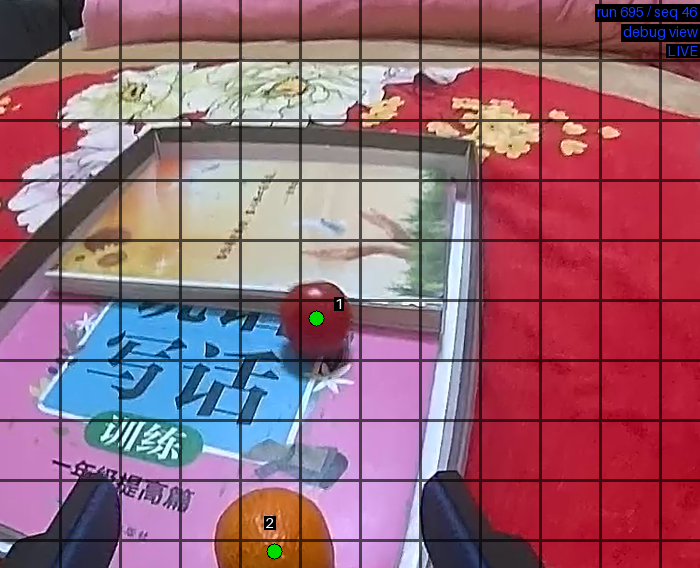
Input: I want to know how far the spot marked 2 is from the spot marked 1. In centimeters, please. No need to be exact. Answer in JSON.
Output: {"estimate_cm": 11}
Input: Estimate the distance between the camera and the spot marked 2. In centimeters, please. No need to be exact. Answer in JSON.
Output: {"estimate_cm": 13}
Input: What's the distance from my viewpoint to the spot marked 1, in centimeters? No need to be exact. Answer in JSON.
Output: {"estimate_cm": 22}
